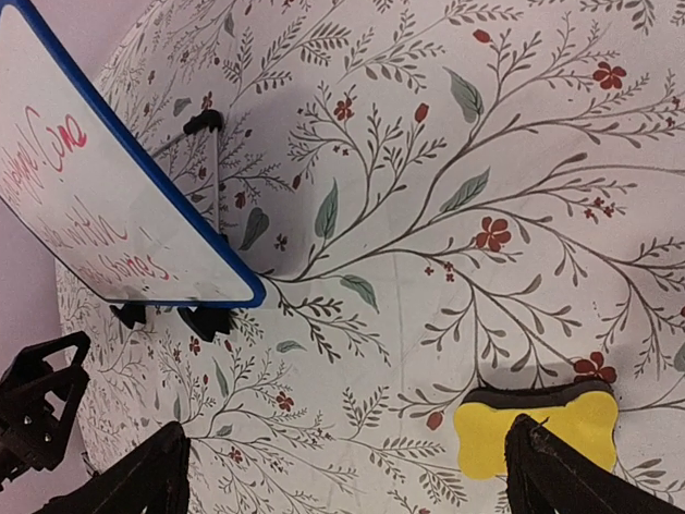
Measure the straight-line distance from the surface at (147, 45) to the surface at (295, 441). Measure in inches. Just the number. 17.8
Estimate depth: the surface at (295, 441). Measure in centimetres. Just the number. 22.2
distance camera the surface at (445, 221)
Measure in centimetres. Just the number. 16.5
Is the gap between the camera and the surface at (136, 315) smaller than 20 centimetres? no
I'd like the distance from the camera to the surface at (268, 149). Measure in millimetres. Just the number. 229
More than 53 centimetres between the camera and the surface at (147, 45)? no
